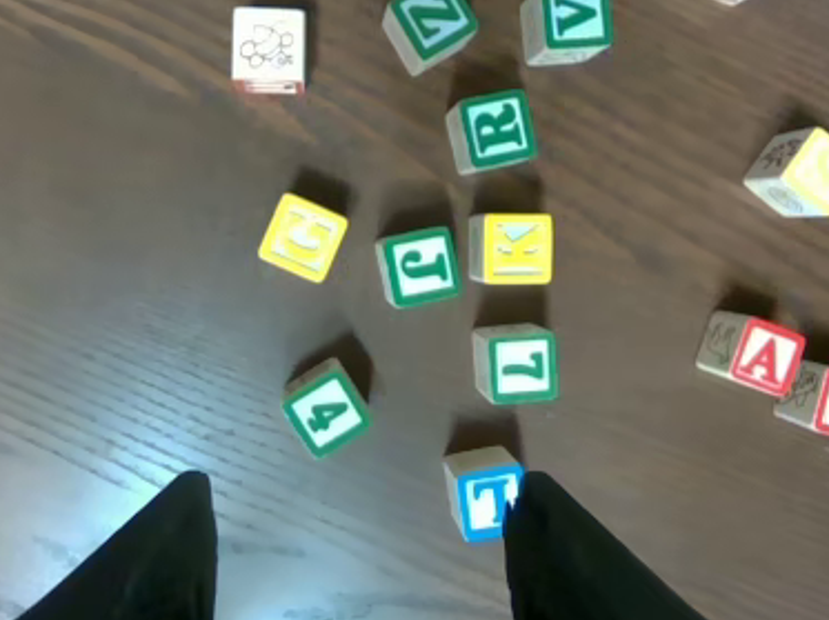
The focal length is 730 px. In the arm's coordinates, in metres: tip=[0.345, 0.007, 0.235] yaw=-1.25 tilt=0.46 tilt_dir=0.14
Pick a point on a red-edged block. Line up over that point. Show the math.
Red-edged block: at (767, 354)
Going straight down, the gripper lands at: (306, 329)
Gap right in the image ≈ 0.205 m
Gap up in the image ≈ -0.008 m
Image right, in the arm's axes = (cos(yaw), sin(yaw)) = (cos(-1.25), sin(-1.25)) = (0.315, -0.949)
Image up, in the arm's axes = (-sin(yaw), cos(yaw)) = (0.949, 0.315)
Move = gap right × image right + gap up × image up = 0.205 × (0.315, -0.949) + (-0.008) × (0.949, 0.315) = (0.057, -0.197) m
Goal = tip + move = (0.345, 0.007) + (0.057, -0.197) = (0.402, -0.190) m
Length of the move = √(0.057² + (-0.197)²) = 0.205 m
Lined up already (within 0.02 m)? 0.205 ≥ 0.02, so no
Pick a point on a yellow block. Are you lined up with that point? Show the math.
Yellow block: at (298, 243)
Going straight down, the gripper lands at: (306, 329)
Gap right in the image ≈ -0.005 m
Gap up in the image ≈ 0.040 m
Image right, in the arm's axes = (cos(yaw), sin(yaw)) = (cos(-1.25), sin(-1.25)) = (0.315, -0.949)
Image up, in the arm's axes = (-sin(yaw), cos(yaw)) = (0.949, 0.315)
Move = gap right × image right + gap up × image up = -0.005 × (0.315, -0.949) + 0.040 × (0.949, 0.315) = (0.036, 0.017) m
Goal = tip + move = (0.345, 0.007) + (0.036, 0.017) = (0.381, 0.024) m
Length of the move = √(0.036² + 0.017²) = 0.040 m
Lined up (within 0.02 m)? 0.040 ≥ 0.02, so no
